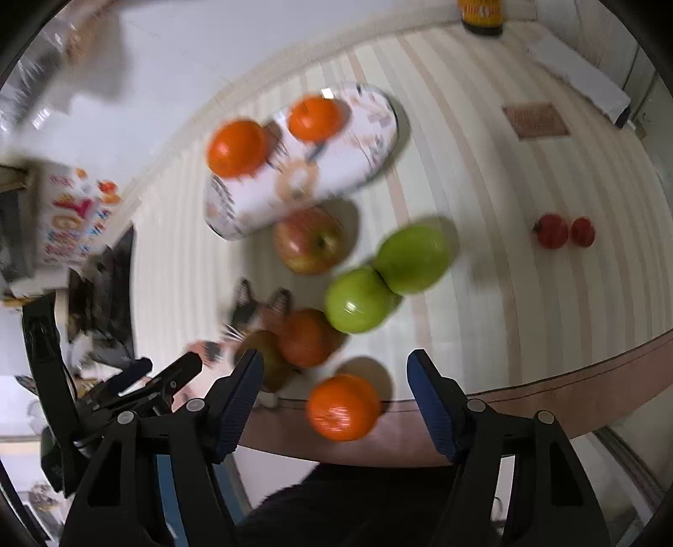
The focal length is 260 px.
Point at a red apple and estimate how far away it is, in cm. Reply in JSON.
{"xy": [309, 242], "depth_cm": 20.9}
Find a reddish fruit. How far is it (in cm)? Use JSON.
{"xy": [305, 337], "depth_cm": 21.5}
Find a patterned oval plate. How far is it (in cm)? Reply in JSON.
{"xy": [362, 139], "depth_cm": 24.7}
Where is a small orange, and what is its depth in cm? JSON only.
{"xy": [343, 406], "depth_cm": 19.5}
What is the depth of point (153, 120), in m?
0.327
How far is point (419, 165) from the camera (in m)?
0.226
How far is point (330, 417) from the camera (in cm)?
19.6
